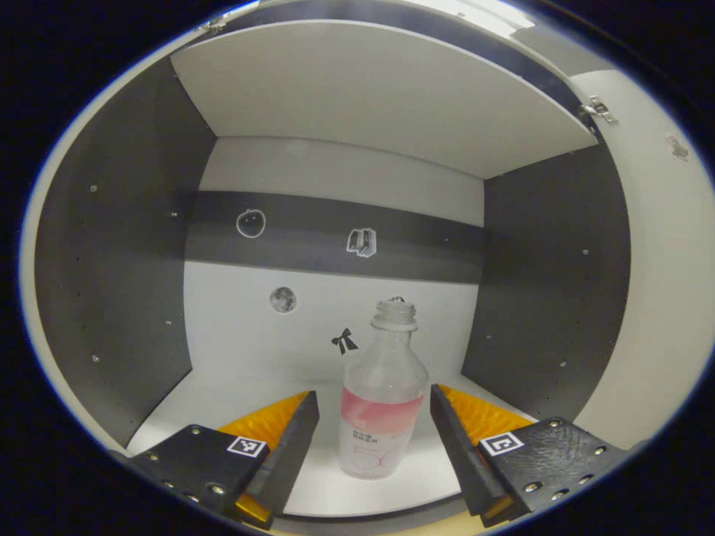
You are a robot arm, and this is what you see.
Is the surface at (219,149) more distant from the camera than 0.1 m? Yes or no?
yes
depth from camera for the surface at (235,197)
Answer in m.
Approximately 0.246 m.
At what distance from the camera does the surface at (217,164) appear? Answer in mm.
Maybe 240 mm.
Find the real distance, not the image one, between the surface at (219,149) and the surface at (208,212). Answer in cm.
It's about 10.2 cm.
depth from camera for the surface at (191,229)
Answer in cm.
That's 23.6 cm.
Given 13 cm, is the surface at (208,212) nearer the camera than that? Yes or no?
no
